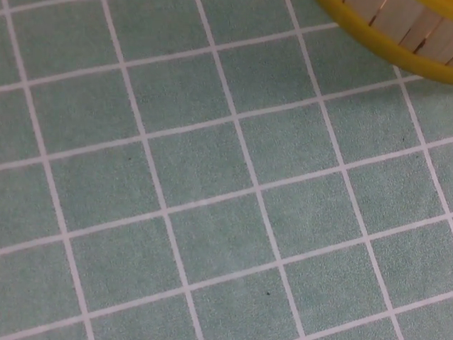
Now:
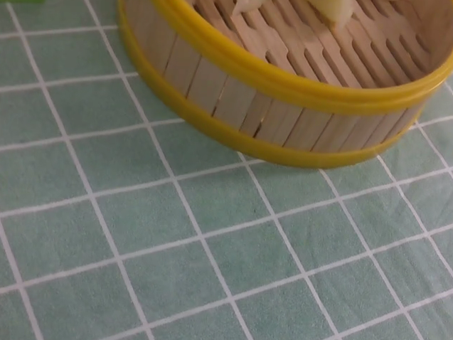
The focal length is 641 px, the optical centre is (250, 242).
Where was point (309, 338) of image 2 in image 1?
[443, 287]
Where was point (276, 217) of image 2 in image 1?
[427, 147]
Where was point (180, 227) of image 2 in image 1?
[322, 155]
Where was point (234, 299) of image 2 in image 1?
[369, 239]
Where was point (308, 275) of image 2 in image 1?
[452, 217]
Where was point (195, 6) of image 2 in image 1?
out of view
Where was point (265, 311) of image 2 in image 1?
[400, 254]
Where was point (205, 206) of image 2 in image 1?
[351, 132]
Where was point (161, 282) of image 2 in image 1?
[298, 216]
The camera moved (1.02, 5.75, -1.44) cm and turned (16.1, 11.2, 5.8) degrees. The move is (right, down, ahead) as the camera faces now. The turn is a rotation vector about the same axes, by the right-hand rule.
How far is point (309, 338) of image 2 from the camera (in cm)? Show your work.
In image 1: (443, 287)
Lens distortion: small
Without the rotation = (443, 287) rotated by (-16.1, -11.2, -5.8) degrees = (332, 457)
Disparity in y = 457 - 338 = 119 px
Pixels from centre = 457 - 242 = 215 px
Depth = (focal length · move down - pixels from centre · move ahead) / disparity = (641 · 5.75 - 215 · (-1.44)) / 119 = (3685.75 - (-309.6)) / 119 = 3995.35 / 119 = 33.6 cm
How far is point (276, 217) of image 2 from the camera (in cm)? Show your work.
In image 1: (427, 147)
Lens distortion: small
Without the rotation = (427, 147) rotated by (-16.1, -11.2, -5.8) degrees = (295, 318)
Disparity in y = 318 - 217 = 101 px
Pixels from centre = 318 - 242 = 76 px
Depth = (focal length · move down - pixels from centre · move ahead) / disparity = (641 · 5.75 - 76 · (-1.44)) / 101 = (3685.75 - (-109.44)) / 101 = 3795.19 / 101 = 37.6 cm
